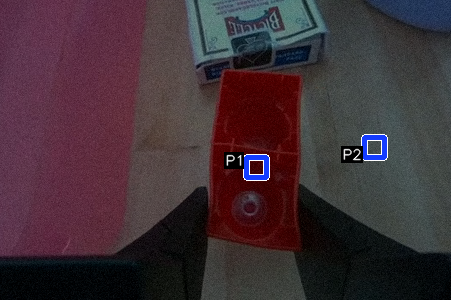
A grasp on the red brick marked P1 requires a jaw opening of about 30 mm.
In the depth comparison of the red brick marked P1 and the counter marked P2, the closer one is the red brick.
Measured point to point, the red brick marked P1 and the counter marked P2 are 74 mm apart.
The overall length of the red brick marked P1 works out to 59 mm.
